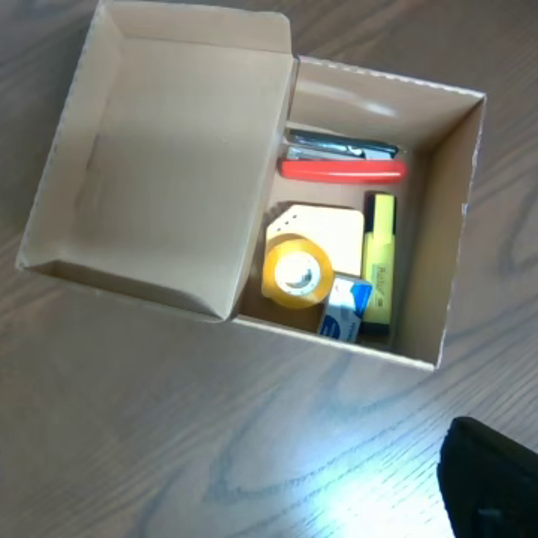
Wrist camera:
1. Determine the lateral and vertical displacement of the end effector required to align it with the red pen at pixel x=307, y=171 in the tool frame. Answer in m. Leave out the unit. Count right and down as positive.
[0.080, 0.035]
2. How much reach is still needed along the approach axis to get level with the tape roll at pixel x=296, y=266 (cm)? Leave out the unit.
28.5
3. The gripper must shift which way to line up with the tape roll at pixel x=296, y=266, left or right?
right
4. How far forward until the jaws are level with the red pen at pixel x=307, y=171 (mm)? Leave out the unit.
337
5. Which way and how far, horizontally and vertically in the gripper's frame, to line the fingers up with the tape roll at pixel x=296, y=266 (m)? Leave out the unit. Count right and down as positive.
[0.068, 0.100]
